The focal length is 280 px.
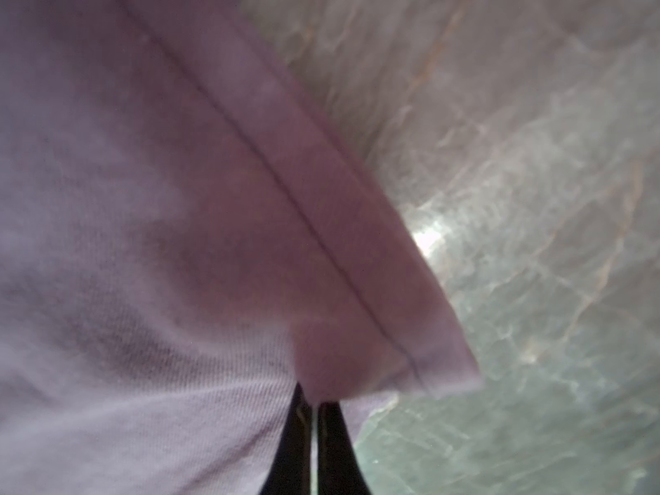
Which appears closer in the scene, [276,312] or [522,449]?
[276,312]

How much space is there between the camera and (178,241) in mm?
73

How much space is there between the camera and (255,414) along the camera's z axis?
9.9 centimetres

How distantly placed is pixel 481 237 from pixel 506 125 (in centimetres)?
2.8

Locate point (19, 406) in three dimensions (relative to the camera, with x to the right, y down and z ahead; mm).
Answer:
(-101, 48, 84)

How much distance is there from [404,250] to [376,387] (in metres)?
0.047

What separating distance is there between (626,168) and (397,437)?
110 millimetres

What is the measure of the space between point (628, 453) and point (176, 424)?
0.182 m

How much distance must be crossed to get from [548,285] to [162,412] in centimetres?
13.2

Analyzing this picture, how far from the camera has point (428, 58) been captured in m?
0.063

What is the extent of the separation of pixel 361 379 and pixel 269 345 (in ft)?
0.108

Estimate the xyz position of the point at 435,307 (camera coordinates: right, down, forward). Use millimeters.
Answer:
(32, 17, 88)

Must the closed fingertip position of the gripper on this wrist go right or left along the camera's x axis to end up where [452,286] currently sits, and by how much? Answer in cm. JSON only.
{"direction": "right", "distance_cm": 4.5}

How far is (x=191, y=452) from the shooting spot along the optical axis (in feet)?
0.344

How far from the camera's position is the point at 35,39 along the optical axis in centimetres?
5.5

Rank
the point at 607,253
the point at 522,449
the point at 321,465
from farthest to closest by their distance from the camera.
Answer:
the point at 522,449 → the point at 607,253 → the point at 321,465

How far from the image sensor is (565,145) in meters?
0.073

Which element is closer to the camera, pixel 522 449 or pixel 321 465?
pixel 321 465

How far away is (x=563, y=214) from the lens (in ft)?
0.265

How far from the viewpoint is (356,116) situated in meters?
0.067

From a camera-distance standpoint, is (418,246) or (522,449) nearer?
(418,246)

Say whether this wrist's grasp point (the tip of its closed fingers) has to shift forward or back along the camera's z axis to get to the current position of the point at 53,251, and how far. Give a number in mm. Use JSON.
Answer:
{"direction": "back", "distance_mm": 25}

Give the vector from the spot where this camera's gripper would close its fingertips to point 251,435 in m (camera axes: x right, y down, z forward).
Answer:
(-0.021, 0.018, 0.009)

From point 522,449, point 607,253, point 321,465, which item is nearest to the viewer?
point 321,465

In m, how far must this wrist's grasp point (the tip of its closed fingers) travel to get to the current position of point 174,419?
0.049

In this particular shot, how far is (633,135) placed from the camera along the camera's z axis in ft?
0.240

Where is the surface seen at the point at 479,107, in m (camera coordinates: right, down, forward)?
(0.035, -0.031, 0.068)
